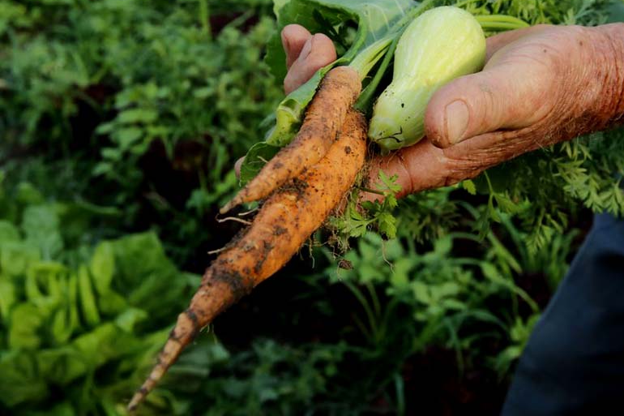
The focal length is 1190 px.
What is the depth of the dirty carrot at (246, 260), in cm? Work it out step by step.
Endpoints: (366, 144), (129, 402)
True size ~ 18.7 cm
Size in the image = sqrt((366 - 129)**2 + (402 - 144)**2) = 350 px
Distance = focal length * true size / size in the image = 1190 * 18.7 / 350 = 63.6 cm
